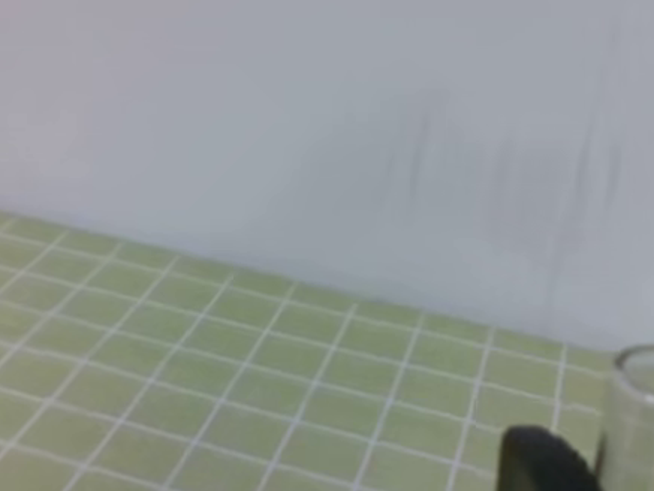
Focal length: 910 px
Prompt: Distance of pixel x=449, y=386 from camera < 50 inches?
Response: Yes.

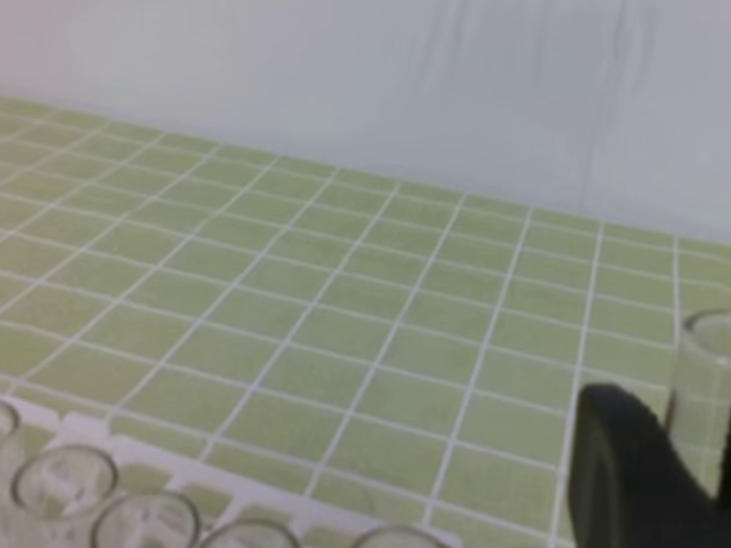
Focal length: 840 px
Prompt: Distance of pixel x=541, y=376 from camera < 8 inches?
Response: No.

